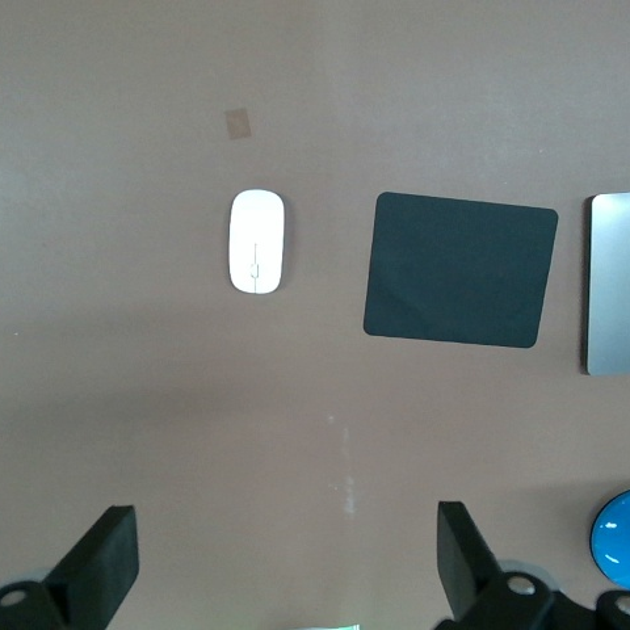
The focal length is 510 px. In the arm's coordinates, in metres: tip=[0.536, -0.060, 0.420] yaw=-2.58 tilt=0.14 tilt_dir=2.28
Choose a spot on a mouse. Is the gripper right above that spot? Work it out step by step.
Mouse: at (257, 213)
Going straight down, the gripper lands at: (304, 292)
Error right in the picture ≈ -0.049 m
Error up in the picture ≈ 0.090 m
Picture right, in the arm's axes = (cos(yaw), sin(yaw)) = (cos(-2.58), sin(-2.58)) = (-0.846, -0.533)
Picture up, in the arm's axes = (-sin(yaw), cos(yaw)) = (0.533, -0.846)
Move = error right × picture right + error up × picture up = -0.049 × (-0.846, -0.533) + 0.090 × (0.533, -0.846) = (0.089, -0.050) m
Target = tip + move = (0.536, -0.060) + (0.089, -0.050) = (0.625, -0.110) m
Length of the move = √(0.089² + (-0.050)²) = 0.102 m
Lined up (within 0.02 m)? 0.102 ≥ 0.02, so no
